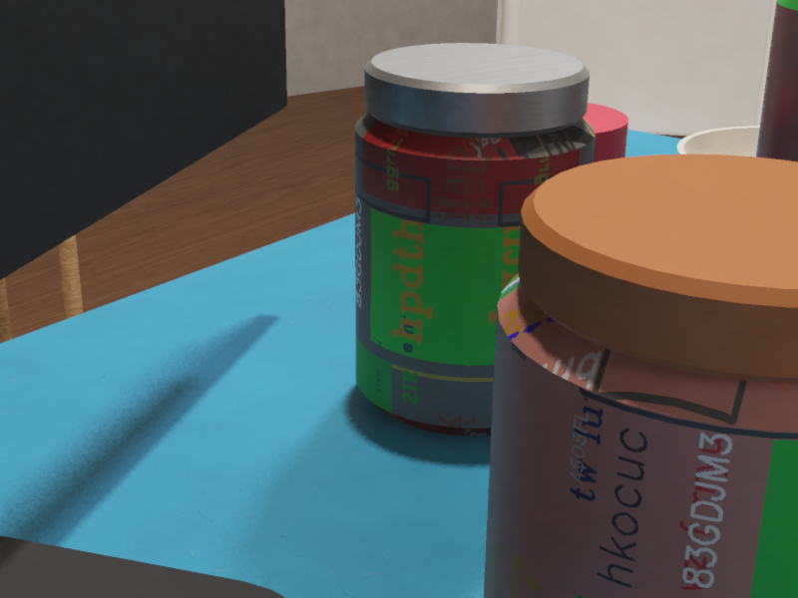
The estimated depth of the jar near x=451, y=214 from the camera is 32.9 cm.
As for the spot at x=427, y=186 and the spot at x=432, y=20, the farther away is the spot at x=432, y=20.
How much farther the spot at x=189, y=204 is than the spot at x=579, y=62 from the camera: 277.4 cm.
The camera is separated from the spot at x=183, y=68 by 33.8 cm.
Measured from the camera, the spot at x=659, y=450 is 17.7 cm away.
